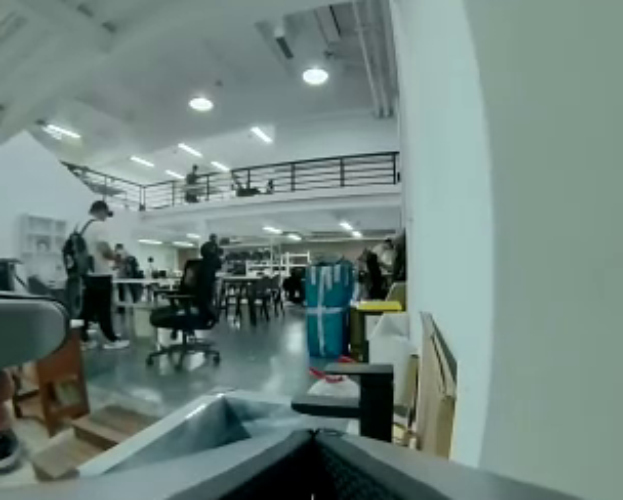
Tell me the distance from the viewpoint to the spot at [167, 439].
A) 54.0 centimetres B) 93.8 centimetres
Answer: A
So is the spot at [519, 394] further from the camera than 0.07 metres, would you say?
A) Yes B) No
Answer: A
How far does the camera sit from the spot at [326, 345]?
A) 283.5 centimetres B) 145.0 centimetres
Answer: A
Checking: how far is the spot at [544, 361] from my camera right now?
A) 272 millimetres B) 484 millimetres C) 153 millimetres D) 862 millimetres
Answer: C
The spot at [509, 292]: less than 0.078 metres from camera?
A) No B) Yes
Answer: A
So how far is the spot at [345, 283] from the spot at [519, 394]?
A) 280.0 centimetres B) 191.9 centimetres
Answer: A
